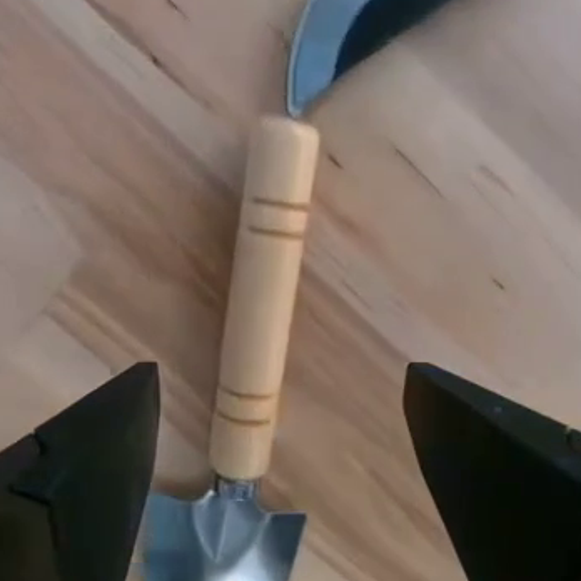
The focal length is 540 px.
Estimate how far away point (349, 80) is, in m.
0.14
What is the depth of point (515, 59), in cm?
14.1
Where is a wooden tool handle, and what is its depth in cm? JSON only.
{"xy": [284, 146], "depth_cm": 13.4}
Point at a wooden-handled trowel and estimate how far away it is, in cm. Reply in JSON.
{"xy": [221, 545], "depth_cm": 16.0}
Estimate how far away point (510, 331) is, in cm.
15.8
